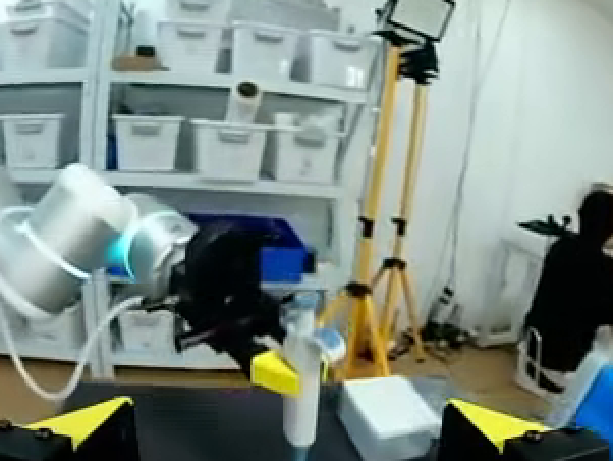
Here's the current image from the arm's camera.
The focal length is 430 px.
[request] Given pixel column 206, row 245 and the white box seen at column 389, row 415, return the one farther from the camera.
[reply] The white box seen at column 389, row 415.
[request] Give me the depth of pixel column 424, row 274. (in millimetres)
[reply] 2644 millimetres.
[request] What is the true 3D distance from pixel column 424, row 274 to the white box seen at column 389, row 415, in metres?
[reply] 2.190 metres.
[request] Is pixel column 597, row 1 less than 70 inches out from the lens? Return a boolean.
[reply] False
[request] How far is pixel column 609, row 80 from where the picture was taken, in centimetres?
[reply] 272.7 centimetres.
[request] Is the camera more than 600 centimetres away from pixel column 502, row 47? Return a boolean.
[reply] False
